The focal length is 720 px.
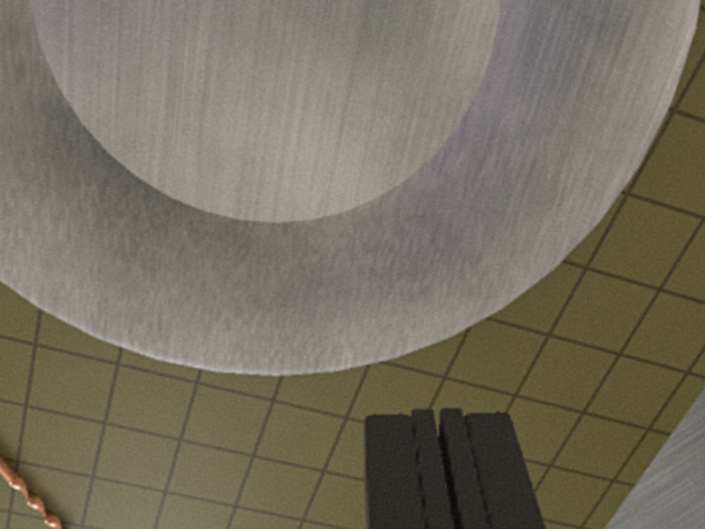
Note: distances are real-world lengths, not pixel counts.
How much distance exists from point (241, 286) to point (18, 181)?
6.2 cm

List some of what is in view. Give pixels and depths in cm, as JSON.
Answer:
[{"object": "plate", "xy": [265, 144], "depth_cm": 18.6}]

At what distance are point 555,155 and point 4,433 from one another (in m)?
0.192

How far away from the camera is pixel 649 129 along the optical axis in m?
0.174

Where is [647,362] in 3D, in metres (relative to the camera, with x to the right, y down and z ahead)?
(0.094, 0.031, 0.230)

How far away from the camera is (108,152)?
7.31 inches

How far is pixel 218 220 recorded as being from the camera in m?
0.195

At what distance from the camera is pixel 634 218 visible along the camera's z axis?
8.07 inches

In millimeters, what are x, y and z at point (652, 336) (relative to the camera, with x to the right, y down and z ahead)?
(94, 22, 225)

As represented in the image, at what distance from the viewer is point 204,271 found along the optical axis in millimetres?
197

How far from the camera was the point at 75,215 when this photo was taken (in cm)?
18.7

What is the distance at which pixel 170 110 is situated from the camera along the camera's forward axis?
0.181 m

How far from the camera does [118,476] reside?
245 millimetres

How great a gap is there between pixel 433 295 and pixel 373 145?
0.044 metres

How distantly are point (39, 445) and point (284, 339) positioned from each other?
9.9 centimetres
